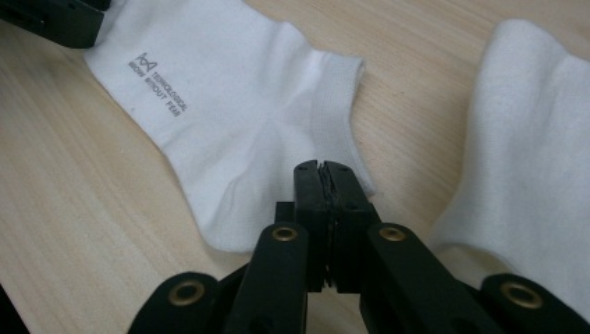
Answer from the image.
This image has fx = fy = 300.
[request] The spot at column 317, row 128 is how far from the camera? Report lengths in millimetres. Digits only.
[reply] 108
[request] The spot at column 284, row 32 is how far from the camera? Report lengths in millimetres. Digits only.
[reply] 140
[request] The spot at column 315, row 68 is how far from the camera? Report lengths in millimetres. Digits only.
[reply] 133
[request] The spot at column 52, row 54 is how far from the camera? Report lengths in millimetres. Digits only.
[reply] 155
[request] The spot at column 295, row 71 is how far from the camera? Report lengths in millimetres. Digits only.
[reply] 133
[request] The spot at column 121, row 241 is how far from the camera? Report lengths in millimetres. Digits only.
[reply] 114
